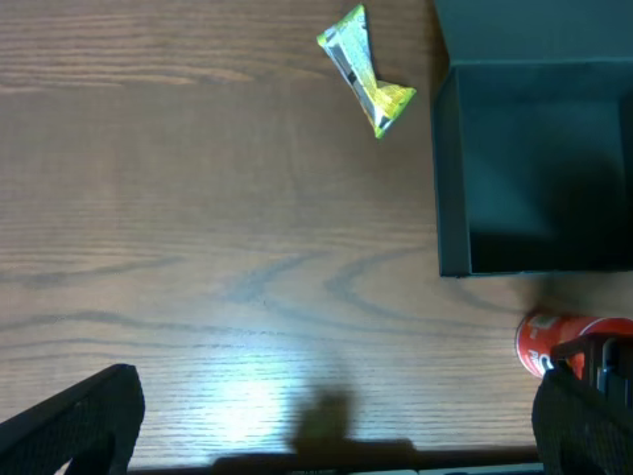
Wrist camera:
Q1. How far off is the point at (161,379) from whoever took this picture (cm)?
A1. 42 centimetres

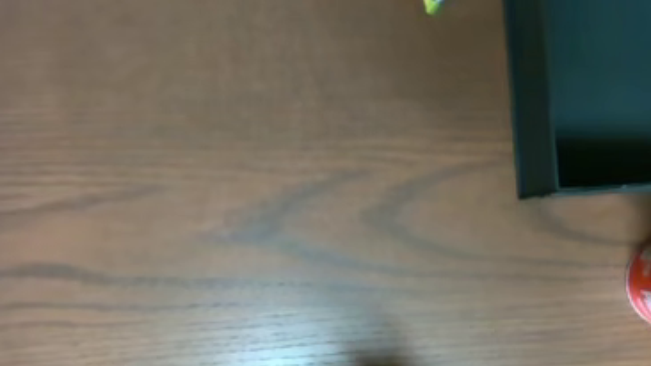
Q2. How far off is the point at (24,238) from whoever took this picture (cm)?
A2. 44 centimetres

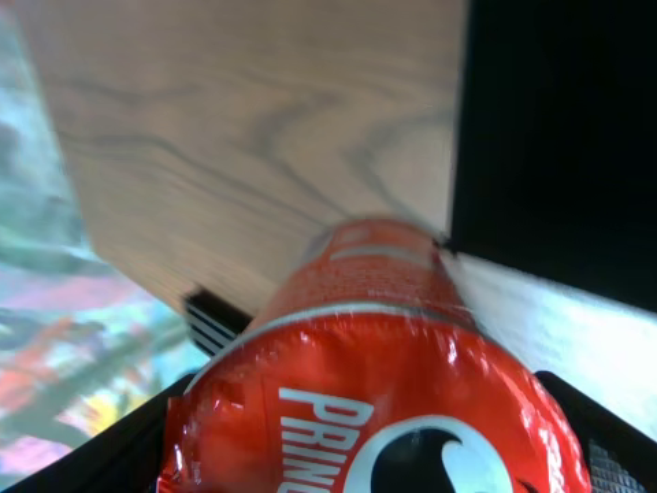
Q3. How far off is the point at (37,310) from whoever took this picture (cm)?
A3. 95 centimetres

